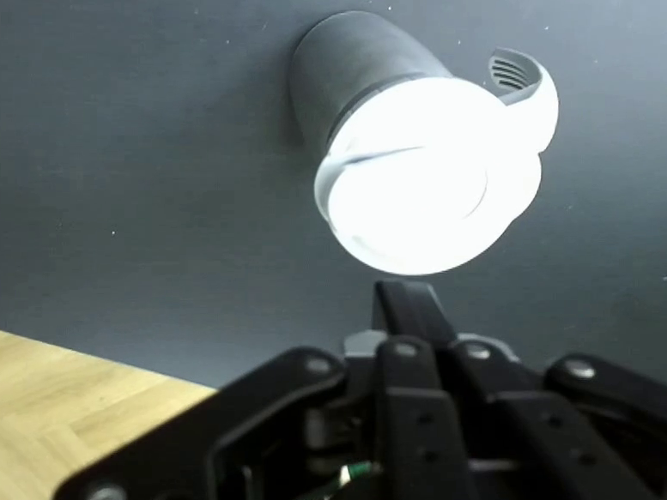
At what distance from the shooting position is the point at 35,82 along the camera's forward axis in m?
0.455

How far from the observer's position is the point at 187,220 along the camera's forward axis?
519mm

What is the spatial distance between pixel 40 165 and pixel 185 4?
0.170 metres

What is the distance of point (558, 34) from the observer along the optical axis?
1.589ft

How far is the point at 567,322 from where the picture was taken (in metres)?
0.608

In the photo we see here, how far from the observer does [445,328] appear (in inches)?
5.63

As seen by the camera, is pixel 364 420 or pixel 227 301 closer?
pixel 364 420

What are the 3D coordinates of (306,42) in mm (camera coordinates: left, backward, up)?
(20, -450, 148)

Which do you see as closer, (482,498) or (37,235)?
(482,498)

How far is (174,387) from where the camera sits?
151.8cm

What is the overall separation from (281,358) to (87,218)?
0.433m

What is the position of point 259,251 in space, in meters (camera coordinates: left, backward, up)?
(0.064, -0.540, -0.002)

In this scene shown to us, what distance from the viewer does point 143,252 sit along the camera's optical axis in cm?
52.7

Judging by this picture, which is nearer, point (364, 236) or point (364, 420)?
point (364, 420)

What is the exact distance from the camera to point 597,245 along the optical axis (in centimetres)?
57.4

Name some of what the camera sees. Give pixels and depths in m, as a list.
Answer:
- flask (414, 159): 0.257 m

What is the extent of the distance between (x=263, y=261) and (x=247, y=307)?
0.161 feet

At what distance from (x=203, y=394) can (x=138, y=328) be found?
1023 millimetres
